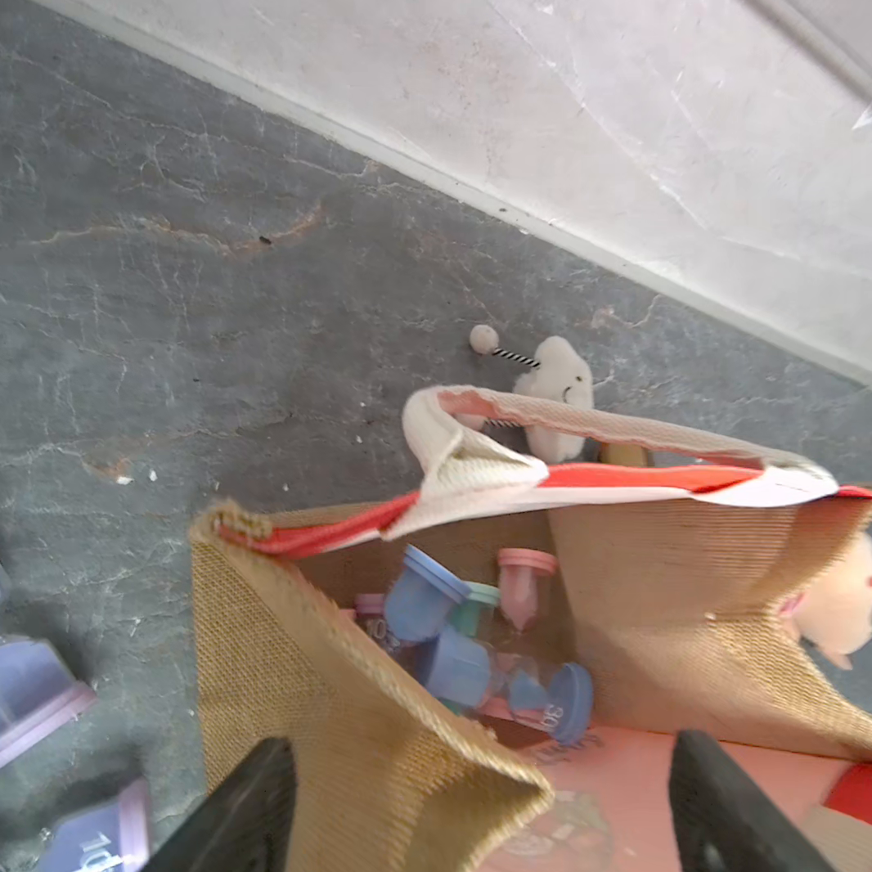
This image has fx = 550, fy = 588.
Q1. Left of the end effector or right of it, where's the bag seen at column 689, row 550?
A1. right

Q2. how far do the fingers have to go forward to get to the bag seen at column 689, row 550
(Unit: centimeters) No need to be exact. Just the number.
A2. 15

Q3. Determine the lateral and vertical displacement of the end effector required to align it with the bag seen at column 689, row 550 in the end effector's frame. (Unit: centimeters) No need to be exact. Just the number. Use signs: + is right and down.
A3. 10, 7

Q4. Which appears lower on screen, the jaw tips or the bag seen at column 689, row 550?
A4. the jaw tips

